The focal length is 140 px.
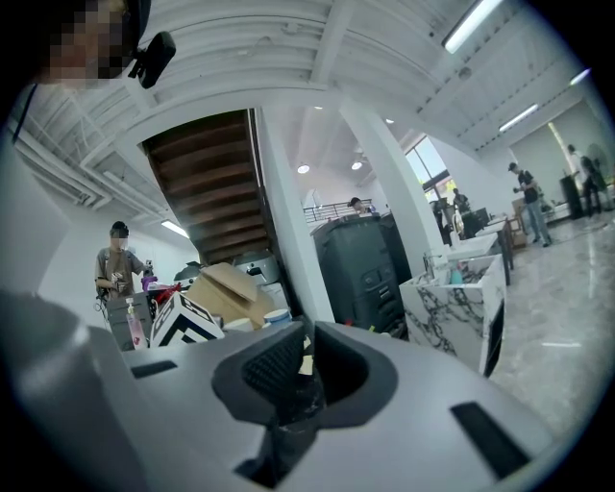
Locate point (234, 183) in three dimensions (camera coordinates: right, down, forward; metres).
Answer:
(-0.990, -0.857, 1.714)

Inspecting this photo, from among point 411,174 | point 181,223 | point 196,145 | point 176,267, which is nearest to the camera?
point 411,174

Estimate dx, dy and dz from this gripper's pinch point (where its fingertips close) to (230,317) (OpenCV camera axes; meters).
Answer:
(-0.334, 0.249, 0.438)

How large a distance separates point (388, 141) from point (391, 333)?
1.553 m

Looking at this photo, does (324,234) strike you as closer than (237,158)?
Yes

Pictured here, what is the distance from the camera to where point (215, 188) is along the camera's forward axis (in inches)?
65.21

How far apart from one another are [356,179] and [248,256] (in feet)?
18.529

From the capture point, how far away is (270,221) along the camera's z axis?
259.7cm

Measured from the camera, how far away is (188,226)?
66.92 inches

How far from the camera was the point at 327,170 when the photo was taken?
5298 mm

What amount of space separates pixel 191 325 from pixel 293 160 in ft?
18.160

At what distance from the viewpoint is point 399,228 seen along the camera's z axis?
1.103m

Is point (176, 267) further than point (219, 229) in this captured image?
Yes

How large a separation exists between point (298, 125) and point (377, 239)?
472.1 centimetres

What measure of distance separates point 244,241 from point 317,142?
4.068 meters

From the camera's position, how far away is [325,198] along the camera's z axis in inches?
211.61

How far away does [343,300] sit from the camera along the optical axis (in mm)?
1001

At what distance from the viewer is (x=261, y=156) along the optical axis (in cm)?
173.8

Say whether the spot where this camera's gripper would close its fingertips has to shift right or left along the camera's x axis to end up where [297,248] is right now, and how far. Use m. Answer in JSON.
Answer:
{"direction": "left", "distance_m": 0.070}

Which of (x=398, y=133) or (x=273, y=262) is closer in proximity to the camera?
(x=273, y=262)

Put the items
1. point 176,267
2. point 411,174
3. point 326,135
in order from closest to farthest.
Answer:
point 411,174, point 176,267, point 326,135

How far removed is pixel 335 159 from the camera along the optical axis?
4.901 meters

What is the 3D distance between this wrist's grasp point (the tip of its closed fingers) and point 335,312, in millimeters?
1053

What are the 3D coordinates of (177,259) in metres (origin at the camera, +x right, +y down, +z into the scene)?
(-3.073, 0.290, 2.683)

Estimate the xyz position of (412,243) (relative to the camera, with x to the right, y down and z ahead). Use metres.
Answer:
(0.814, -0.031, 1.004)

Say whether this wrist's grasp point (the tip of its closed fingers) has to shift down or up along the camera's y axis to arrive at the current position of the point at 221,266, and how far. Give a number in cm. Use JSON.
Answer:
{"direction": "down", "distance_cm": 5.3}

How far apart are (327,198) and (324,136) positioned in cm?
218.5
